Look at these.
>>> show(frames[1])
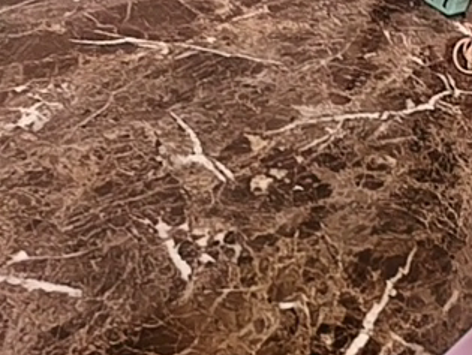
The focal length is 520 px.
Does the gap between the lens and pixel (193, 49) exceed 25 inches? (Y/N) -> N.
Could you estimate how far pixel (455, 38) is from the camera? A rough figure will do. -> About 19 inches.
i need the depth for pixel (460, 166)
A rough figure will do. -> About 13 inches.
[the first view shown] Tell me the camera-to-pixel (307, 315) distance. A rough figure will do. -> About 10 inches.
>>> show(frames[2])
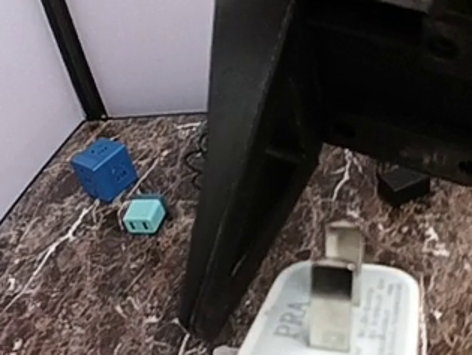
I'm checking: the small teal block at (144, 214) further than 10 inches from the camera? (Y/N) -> Y.
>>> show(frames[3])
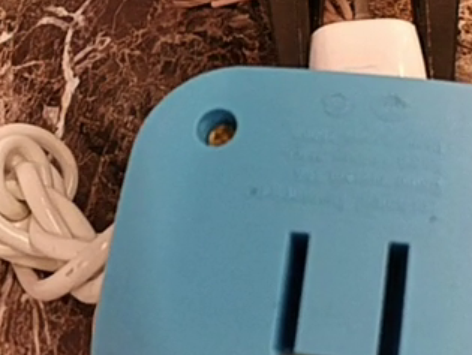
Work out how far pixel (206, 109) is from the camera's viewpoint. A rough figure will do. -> About 3 inches.
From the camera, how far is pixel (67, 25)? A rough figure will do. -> About 10 inches.
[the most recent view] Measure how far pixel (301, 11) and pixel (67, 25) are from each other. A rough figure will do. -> About 7 inches.
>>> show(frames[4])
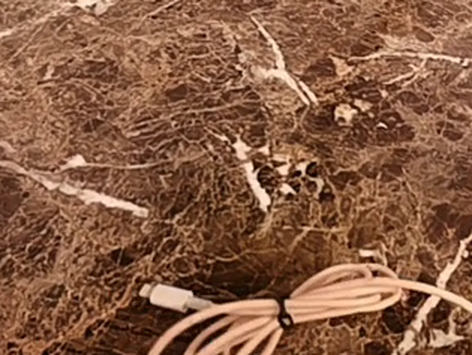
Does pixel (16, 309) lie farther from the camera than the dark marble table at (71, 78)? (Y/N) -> N.
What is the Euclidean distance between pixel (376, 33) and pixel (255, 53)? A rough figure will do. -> About 4 inches.
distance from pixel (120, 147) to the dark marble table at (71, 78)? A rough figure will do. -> About 2 inches.
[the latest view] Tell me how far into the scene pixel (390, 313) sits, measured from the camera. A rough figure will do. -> About 9 inches.
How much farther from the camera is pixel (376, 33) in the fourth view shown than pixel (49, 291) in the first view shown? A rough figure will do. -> 3 inches.
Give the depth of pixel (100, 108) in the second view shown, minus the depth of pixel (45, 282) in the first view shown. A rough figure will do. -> 29 inches.
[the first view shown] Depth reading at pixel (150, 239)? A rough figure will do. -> About 11 inches.
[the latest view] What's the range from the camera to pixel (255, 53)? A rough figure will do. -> About 11 inches.
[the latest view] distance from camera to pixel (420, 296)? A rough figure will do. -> About 9 inches.
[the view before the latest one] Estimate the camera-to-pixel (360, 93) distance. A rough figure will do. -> About 3 inches.
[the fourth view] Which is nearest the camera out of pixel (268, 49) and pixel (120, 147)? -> Pixel (120, 147).
